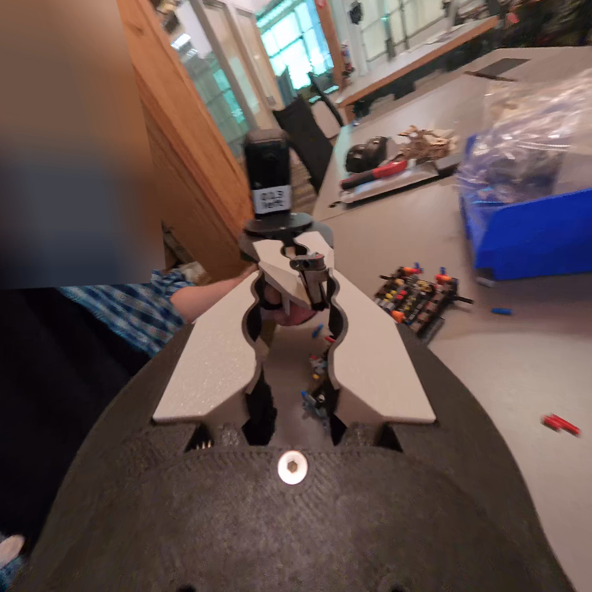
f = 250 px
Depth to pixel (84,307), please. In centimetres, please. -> 27.0 centimetres.
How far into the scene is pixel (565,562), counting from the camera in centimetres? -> 14.2 centimetres.
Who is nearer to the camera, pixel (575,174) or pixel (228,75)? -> Pixel (575,174).
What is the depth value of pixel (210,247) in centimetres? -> 62.6 centimetres.
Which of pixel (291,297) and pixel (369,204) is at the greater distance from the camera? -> Pixel (369,204).
